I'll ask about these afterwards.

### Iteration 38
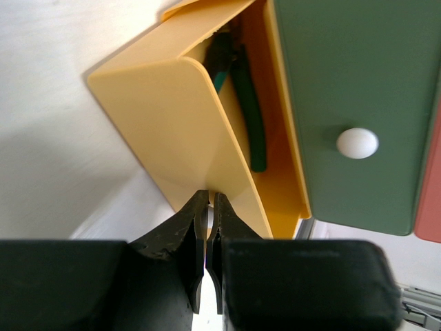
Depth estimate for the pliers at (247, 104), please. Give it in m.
0.236 metres
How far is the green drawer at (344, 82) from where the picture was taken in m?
0.142 metres
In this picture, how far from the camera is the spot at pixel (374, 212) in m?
0.196 metres

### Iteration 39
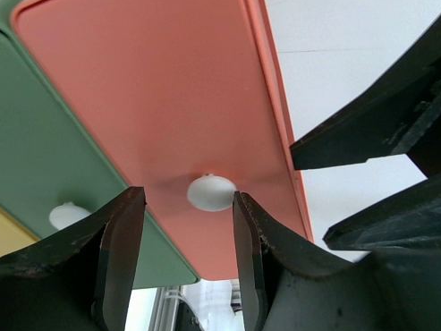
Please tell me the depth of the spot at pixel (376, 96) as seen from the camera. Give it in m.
0.146 metres
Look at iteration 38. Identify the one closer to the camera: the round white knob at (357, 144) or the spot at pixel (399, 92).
the spot at pixel (399, 92)
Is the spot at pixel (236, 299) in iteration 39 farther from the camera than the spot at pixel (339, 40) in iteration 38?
yep
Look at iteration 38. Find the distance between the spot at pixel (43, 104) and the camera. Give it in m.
0.114 metres
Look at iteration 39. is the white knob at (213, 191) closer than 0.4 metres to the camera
yep
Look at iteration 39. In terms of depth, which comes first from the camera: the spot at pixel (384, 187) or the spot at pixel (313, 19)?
the spot at pixel (313, 19)
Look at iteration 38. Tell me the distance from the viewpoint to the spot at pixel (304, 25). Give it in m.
0.131 metres
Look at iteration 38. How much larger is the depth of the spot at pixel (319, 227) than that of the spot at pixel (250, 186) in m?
0.487 metres
